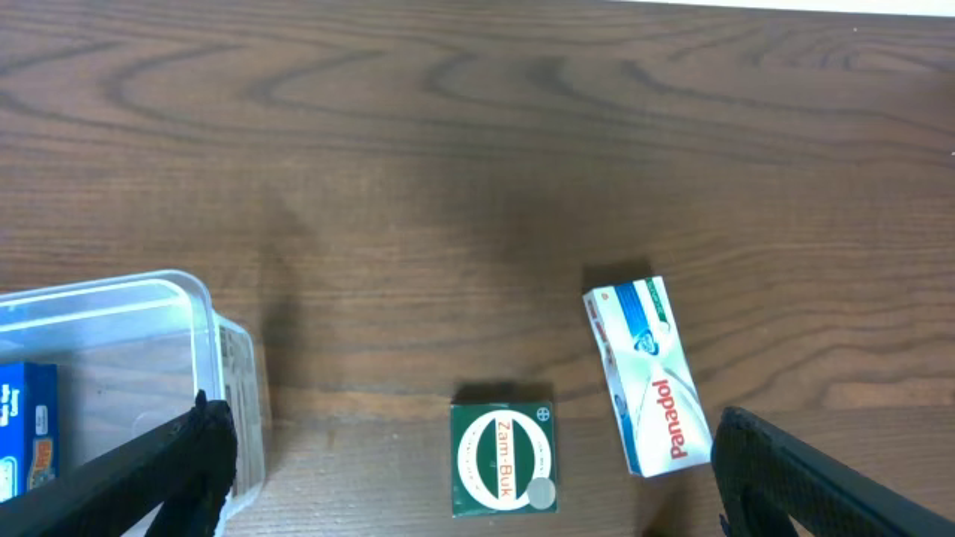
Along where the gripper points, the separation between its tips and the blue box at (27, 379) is 14.6 centimetres.
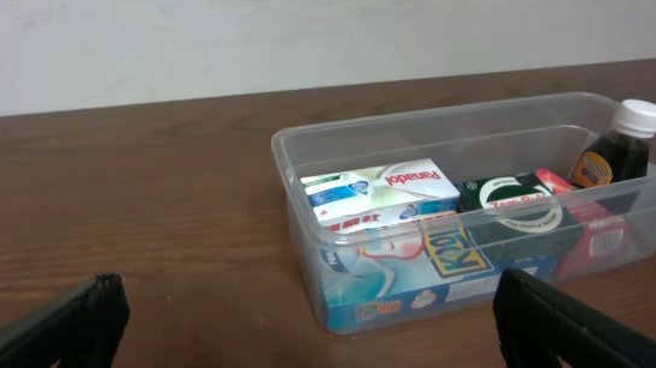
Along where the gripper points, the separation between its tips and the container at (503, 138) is 26.3 centimetres.
